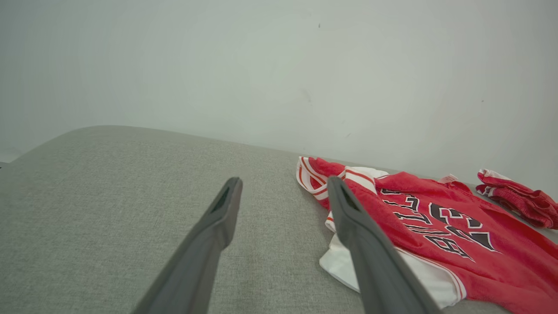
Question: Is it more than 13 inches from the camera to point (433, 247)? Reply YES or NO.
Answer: NO

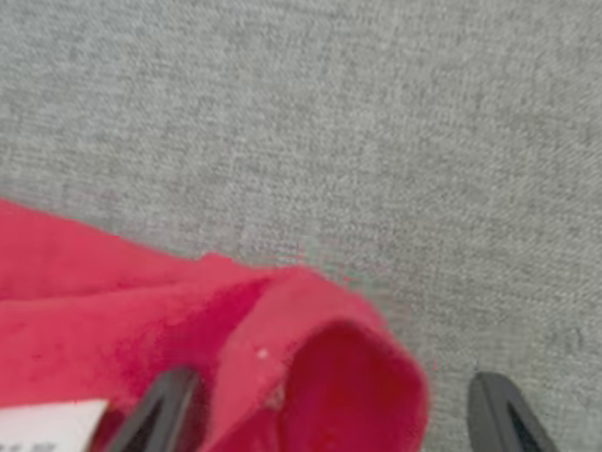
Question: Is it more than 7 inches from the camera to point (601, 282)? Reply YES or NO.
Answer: NO

